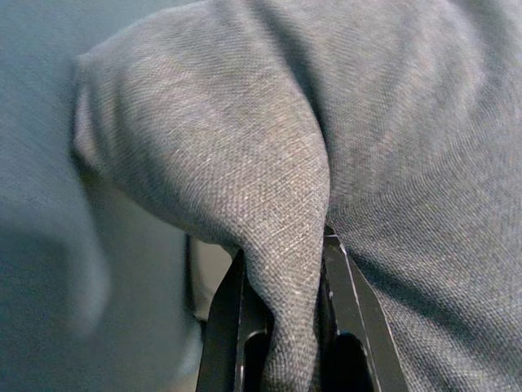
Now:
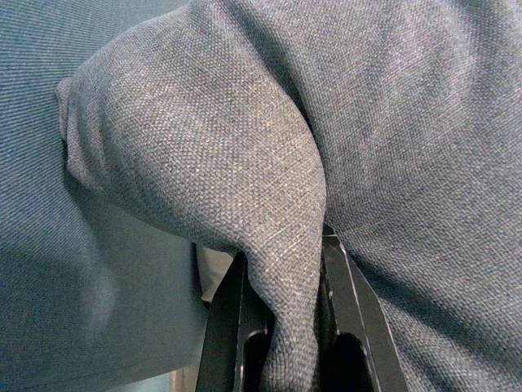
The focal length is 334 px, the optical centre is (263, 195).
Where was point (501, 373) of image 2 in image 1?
moved
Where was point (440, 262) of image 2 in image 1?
moved
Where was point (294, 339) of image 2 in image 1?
moved
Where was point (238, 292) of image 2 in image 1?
on the gripper
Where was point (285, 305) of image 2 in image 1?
moved
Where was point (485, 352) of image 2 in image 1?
moved
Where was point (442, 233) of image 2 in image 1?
moved
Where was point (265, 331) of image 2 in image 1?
on the gripper
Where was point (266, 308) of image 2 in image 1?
on the gripper
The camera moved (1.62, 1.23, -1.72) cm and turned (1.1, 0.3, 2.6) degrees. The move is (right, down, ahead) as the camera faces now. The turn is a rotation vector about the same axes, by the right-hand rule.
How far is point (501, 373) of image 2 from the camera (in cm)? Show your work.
Same point in image 1: it moved, so can't triangulate
Estimated depth ~ 7.3 cm
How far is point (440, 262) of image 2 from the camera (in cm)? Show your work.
Same point in image 1: it moved, so can't triangulate
Estimated depth ~ 8.1 cm
